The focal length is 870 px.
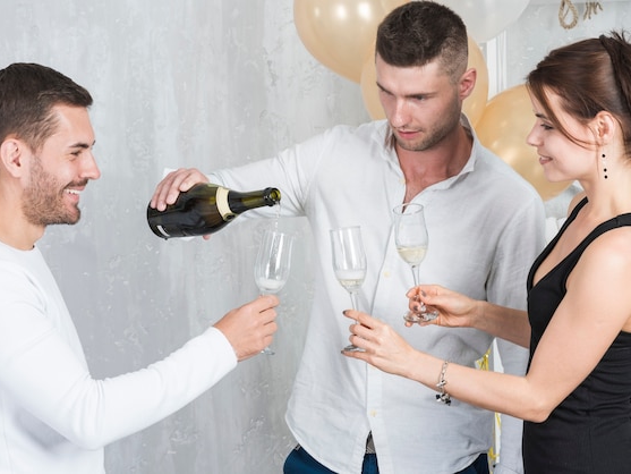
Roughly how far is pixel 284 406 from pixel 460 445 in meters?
1.24

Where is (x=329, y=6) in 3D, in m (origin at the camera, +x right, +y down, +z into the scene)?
(0.03, -0.57, 2.17)

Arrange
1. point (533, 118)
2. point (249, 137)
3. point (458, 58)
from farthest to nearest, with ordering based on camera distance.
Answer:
point (249, 137), point (533, 118), point (458, 58)

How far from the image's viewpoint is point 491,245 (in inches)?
71.0

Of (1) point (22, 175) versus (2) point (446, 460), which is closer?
(1) point (22, 175)

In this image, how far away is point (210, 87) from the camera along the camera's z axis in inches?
105

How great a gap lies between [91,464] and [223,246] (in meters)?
1.32

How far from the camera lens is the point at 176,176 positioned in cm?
181

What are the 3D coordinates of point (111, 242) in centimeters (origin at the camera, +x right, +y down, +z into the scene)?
(-57, 1, 244)

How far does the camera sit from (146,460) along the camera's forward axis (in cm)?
256

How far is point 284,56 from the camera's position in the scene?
114 inches

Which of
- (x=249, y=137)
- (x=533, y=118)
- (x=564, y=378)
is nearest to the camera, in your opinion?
(x=564, y=378)

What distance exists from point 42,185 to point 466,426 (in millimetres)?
985

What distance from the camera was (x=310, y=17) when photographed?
7.21ft

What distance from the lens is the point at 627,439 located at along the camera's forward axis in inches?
57.3

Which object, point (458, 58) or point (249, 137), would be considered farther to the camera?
point (249, 137)

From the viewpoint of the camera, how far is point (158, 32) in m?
2.52

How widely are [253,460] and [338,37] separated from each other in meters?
1.44

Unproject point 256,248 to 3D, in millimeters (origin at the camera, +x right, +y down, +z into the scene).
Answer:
(-194, 39, 2877)

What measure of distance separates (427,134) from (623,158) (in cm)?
47

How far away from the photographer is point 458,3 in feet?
7.18

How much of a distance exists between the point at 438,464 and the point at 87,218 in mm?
1172

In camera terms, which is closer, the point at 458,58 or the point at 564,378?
the point at 564,378
